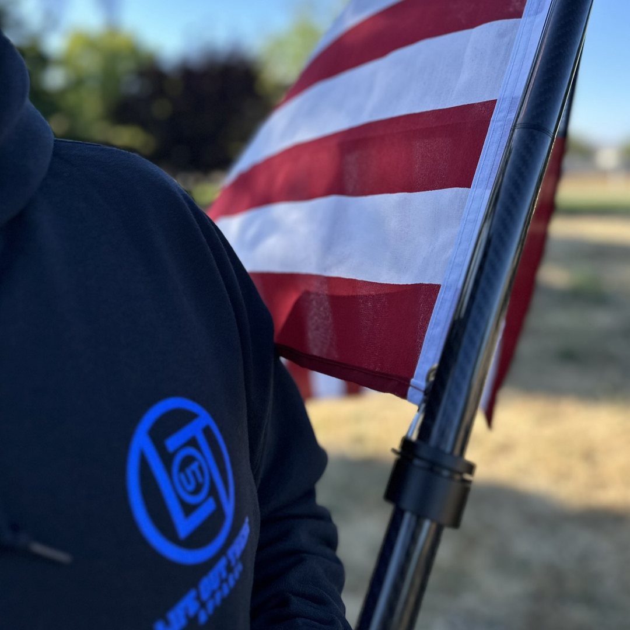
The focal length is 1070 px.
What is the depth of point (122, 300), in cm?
64.0
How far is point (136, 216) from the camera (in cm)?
67.6
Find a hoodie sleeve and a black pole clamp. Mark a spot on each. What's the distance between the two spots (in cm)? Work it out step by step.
Hoodie sleeve: pixel (283, 474), depth ≈ 76.4 cm
Black pole clamp: pixel (430, 482), depth ≈ 61.5 cm
Difference in the image plane ≈ 9.0 cm
Depth difference = 76.4 − 61.5 = 14.9 cm
Total distance = √(difference in the image plane² + depth difference²) = √(9.0² + 14.9²) = 17.4 cm
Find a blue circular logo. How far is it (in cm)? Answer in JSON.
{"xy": [181, 480], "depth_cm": 62.0}
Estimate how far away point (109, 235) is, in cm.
65.7
